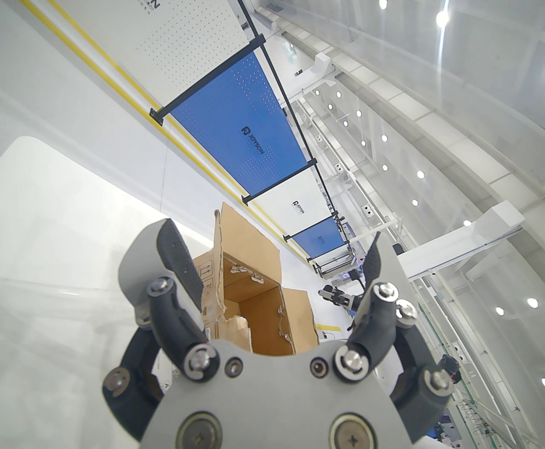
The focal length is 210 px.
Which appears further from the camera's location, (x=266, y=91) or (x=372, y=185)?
(x=372, y=185)

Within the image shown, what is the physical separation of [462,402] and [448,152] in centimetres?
768.7

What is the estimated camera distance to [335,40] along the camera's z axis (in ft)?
23.272

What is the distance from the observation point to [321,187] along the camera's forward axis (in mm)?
3130

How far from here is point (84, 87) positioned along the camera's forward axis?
125.8 cm

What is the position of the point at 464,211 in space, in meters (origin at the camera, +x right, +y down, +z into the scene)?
(5.644, -0.388, 5.851)

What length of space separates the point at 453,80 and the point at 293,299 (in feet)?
25.056

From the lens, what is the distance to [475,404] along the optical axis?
17.325 ft

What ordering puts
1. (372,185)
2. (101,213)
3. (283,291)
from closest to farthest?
(101,213)
(283,291)
(372,185)

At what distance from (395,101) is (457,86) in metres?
1.860

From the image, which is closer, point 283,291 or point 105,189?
point 105,189

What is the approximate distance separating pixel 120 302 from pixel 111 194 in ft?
0.769

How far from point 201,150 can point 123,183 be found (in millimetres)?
1282

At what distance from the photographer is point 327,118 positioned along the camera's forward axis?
808.6cm

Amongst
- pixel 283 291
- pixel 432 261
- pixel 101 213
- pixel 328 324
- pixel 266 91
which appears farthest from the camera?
pixel 432 261

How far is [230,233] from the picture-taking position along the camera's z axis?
0.459m

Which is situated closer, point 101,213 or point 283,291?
point 101,213

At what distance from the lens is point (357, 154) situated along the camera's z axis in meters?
7.683

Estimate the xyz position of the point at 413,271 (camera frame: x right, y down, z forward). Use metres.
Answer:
(3.694, 1.293, 5.398)

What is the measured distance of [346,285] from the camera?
19.158 ft

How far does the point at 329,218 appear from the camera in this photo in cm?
382.1

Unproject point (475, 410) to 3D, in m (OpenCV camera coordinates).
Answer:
(6.066, 5.711, 5.265)

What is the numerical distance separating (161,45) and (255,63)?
0.770 metres
